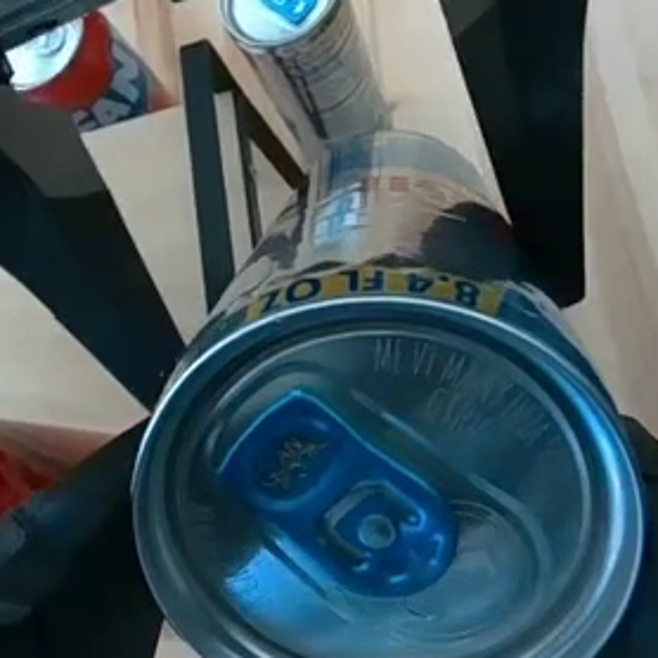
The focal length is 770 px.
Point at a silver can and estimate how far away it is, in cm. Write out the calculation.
Location: (285, 5)
Opposite edges: (255, 66), (355, 23)
Apparent span = √((355 - 255)² + (66 - 23)²) = 109 px
True span ≈ 4.7 cm
Depth = focal length · true span / apparent span = 770 · 4.7 / 109 = 33.2 cm
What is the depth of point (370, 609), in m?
0.079
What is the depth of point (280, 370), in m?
0.075
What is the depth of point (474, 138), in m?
0.414
